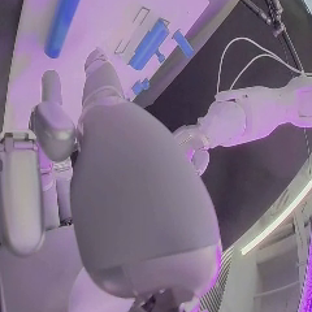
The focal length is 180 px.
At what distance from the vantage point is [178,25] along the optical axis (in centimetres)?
29.7

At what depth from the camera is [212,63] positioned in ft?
2.599

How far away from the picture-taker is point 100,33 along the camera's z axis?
0.149m

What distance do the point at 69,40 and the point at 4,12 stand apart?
66 millimetres

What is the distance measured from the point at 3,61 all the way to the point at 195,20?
38.7cm

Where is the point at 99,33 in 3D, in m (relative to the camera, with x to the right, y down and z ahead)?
(-0.050, -0.096, 0.147)

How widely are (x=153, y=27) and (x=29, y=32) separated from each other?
0.148 m

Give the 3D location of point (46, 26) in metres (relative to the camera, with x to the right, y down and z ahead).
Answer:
(-0.074, -0.075, 0.093)

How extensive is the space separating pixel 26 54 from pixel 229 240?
1.367 meters

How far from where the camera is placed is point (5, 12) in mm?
62

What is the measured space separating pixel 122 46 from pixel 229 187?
1.099 metres

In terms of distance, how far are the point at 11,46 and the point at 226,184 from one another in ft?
3.911

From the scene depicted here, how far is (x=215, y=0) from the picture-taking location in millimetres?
367

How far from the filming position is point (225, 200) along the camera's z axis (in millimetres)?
1141

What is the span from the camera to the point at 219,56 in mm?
770

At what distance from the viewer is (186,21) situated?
1.041 ft

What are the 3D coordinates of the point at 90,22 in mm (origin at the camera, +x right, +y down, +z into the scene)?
(-52, -94, 128)

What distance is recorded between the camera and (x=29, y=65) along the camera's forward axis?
107mm
